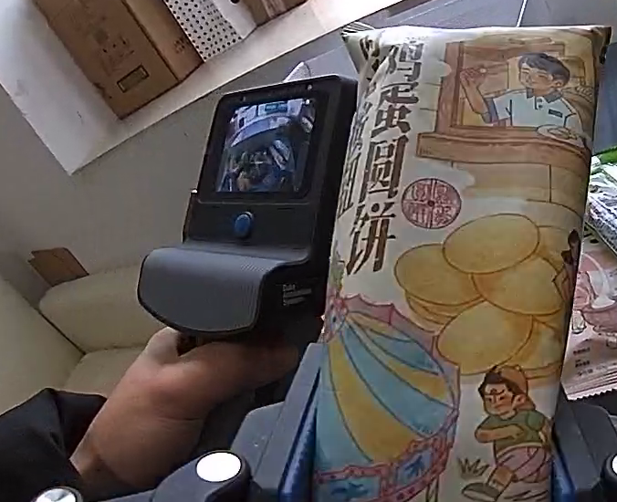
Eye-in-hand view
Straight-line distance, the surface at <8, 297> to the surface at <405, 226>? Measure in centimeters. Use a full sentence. From the surface at <8, 297> to the surface at <405, 226> it is 149.8 centimeters.
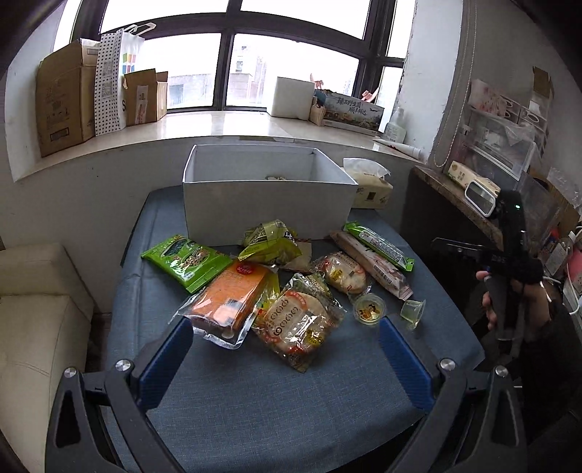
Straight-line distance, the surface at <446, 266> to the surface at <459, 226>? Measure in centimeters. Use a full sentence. From the surface at <446, 266> to the surface at <459, 226> it is 26.3 centimeters.
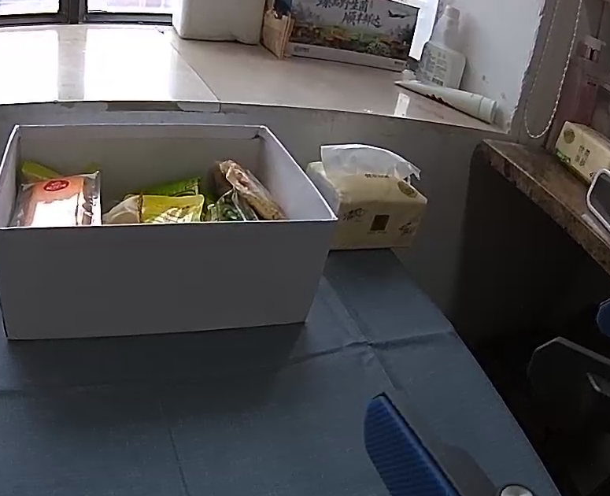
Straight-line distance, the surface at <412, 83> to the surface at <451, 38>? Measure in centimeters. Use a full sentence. From the surface at <412, 83> to the surface at <451, 38> it is 13.6 centimeters.
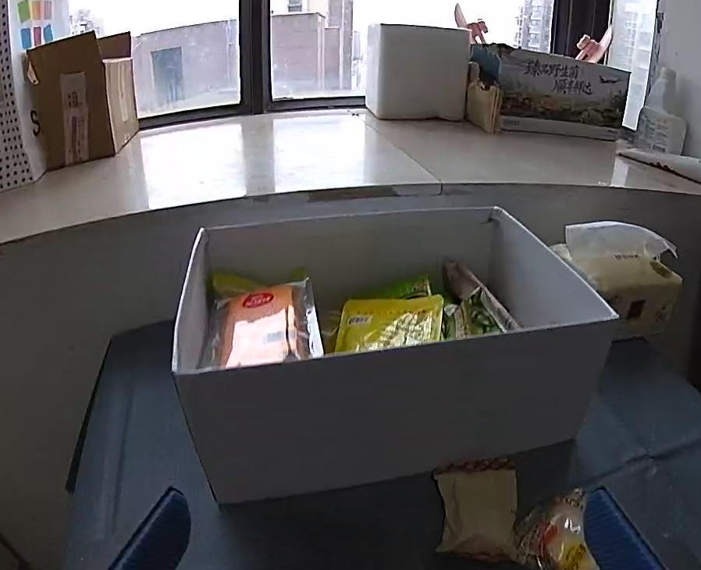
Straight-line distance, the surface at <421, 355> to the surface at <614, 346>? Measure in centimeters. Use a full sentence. From the surface at <421, 355> to the surface at <614, 346> it is 30.9 centimeters.
